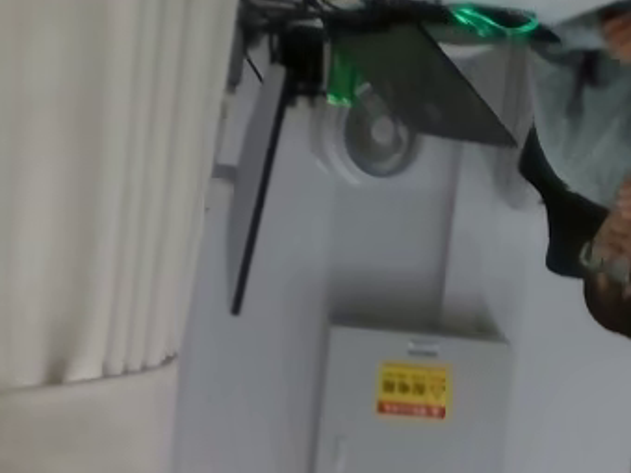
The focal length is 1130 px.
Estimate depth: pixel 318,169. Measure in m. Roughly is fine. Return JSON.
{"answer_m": 3.58}

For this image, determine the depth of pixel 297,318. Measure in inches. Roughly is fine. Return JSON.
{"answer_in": 144}

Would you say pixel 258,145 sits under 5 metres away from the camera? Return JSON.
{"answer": true}

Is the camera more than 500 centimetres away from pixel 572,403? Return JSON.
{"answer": false}

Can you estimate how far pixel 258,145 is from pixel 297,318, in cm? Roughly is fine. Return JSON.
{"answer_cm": 177}

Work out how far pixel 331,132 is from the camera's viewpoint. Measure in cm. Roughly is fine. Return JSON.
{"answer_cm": 355}

